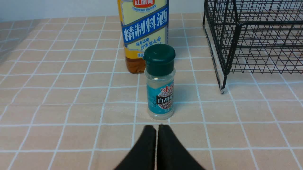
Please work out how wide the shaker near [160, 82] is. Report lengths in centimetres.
About 3.3 cm across.
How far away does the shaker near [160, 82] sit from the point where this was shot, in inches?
I'd say 10.0 in.
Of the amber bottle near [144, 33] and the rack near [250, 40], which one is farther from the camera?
The rack, it's more distant.
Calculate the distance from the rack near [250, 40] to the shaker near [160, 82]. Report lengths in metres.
The distance is about 0.295 m.
